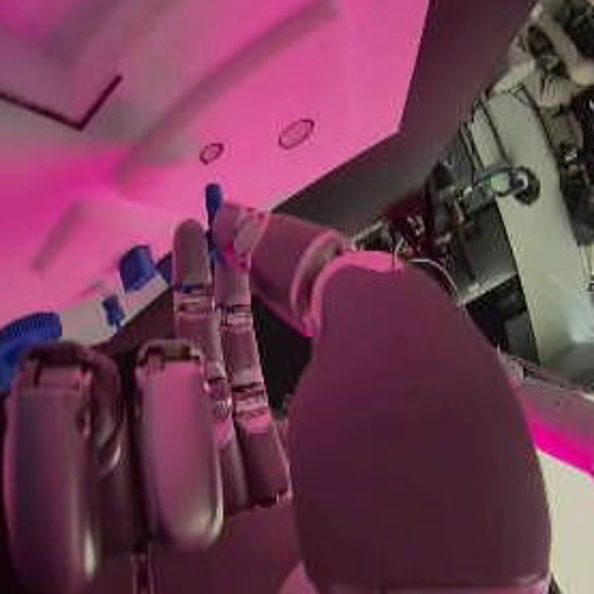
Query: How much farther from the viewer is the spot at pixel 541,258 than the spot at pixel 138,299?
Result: 185.8 centimeters
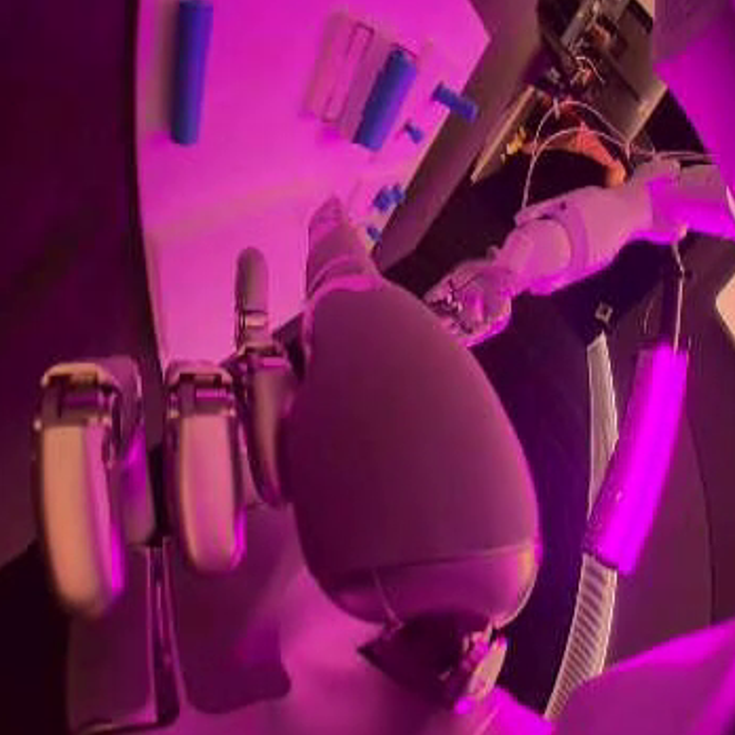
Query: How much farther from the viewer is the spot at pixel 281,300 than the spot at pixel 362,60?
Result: 19.1 centimeters
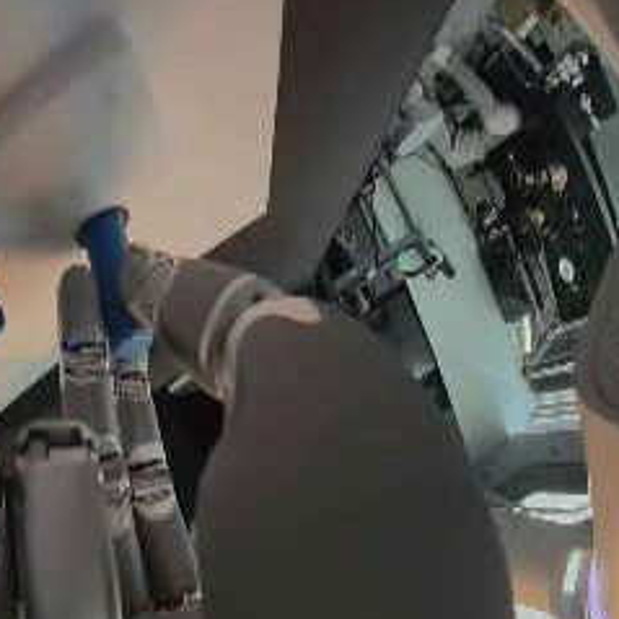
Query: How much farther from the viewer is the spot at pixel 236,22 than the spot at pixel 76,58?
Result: 3.1 centimeters
